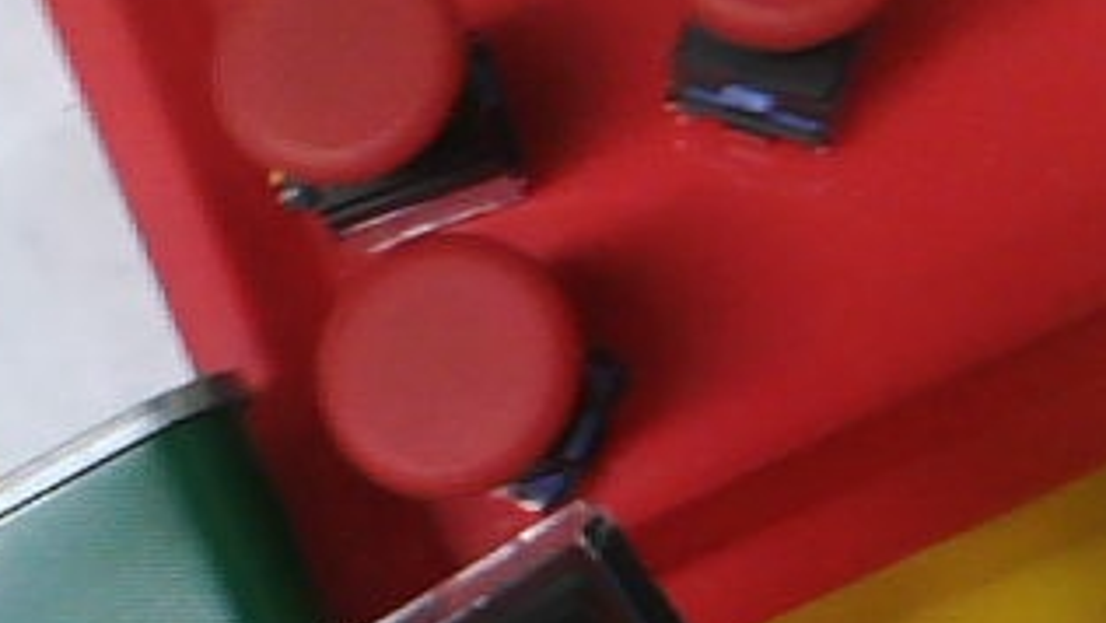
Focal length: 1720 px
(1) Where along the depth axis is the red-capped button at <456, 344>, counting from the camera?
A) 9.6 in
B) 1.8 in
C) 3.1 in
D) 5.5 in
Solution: A)
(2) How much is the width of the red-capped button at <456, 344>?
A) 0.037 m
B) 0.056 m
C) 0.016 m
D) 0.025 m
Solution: A)
